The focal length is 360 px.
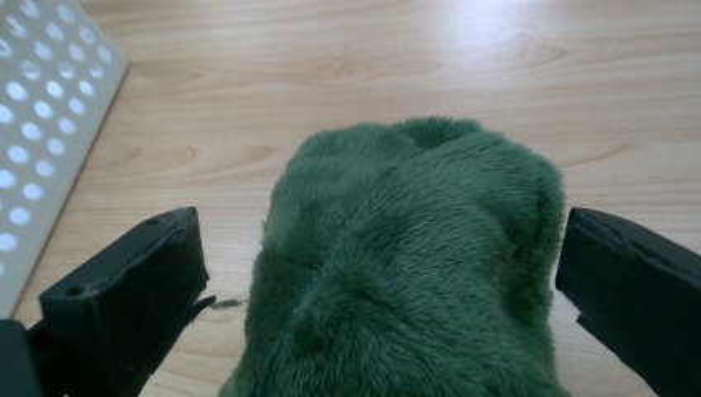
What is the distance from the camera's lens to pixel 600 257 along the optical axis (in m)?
0.075

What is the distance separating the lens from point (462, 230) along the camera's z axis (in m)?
0.094

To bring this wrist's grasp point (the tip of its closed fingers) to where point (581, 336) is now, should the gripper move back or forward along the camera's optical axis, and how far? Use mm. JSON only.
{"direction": "forward", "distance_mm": 28}

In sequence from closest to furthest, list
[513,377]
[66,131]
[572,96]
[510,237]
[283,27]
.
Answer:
1. [513,377]
2. [510,237]
3. [572,96]
4. [66,131]
5. [283,27]

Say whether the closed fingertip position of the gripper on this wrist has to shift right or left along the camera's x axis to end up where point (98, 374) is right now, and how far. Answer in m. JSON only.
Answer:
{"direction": "left", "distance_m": 0.049}

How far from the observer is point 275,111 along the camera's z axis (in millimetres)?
218

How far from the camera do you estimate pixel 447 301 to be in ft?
0.274

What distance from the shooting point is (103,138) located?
237 mm

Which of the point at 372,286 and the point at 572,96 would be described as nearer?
the point at 372,286

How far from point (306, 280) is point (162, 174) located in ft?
0.527

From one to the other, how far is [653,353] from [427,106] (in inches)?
6.10

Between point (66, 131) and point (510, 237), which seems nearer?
point (510, 237)

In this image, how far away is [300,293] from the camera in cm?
9.4

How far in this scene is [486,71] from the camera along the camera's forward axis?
20.0cm

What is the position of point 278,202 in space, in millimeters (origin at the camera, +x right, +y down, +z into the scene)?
(-24, 1, 123)

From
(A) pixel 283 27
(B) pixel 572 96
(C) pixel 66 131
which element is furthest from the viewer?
(A) pixel 283 27

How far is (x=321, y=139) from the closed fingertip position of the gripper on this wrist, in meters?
0.044

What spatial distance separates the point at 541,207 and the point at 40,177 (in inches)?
9.90

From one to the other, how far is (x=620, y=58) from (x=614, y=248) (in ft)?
0.554

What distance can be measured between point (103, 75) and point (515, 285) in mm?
273

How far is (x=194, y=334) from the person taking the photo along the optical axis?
0.560 feet

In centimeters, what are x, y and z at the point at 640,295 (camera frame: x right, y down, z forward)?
(5.5, 1.8, 6.7)

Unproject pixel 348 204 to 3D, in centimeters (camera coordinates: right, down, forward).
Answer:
(0.0, 0.1, 10.2)

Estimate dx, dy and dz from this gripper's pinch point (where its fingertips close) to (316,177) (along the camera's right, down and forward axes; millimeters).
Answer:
(-20, -15, 6)

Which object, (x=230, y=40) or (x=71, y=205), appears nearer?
(x=71, y=205)

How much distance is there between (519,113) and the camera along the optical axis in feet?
0.609
